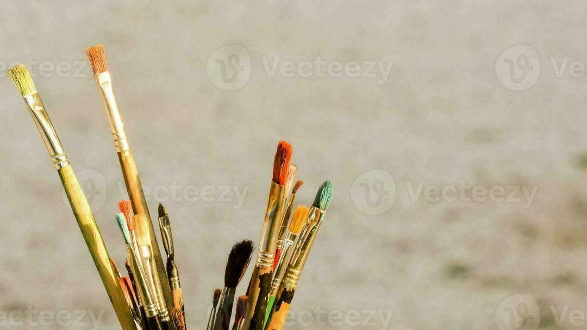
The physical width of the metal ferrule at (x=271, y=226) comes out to 0.8 centimeters.
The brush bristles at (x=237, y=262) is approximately 1.2 centimeters in width.
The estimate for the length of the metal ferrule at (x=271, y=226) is 4.7 centimeters.
